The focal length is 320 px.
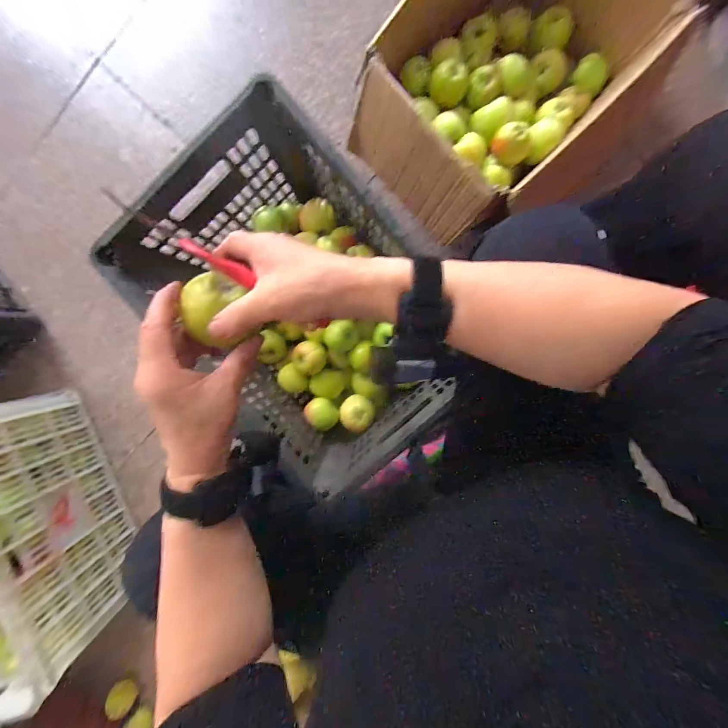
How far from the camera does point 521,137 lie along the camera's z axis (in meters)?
0.514

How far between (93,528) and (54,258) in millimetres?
662

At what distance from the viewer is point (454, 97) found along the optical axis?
1.826 feet

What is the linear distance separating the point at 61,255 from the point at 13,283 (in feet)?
0.390

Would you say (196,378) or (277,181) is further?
(277,181)

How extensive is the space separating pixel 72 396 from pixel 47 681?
1.871ft

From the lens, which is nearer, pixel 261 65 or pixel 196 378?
pixel 196 378

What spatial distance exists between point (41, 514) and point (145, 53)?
3.298 ft

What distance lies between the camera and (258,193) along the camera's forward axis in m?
0.573

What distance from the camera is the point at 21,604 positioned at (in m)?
0.574

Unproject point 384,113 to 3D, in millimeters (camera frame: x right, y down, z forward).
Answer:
(34, -410, 518)

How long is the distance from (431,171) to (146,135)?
0.641 m

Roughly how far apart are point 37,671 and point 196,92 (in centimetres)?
117.3

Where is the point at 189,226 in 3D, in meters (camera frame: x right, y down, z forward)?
(-0.284, -0.224, 0.515)

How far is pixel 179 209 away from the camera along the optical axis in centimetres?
47.7

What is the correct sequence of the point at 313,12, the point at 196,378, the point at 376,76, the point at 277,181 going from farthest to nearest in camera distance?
the point at 313,12 → the point at 277,181 → the point at 376,76 → the point at 196,378

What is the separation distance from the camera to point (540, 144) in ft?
1.833

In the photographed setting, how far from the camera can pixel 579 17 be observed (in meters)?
0.591

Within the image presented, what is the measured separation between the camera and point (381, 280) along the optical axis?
21.2 centimetres

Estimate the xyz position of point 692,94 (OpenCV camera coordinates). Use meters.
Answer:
(0.756, -0.621, 0.729)

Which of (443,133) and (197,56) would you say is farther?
(197,56)

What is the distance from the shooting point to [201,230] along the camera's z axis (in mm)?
540

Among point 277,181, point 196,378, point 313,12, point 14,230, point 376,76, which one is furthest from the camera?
point 14,230
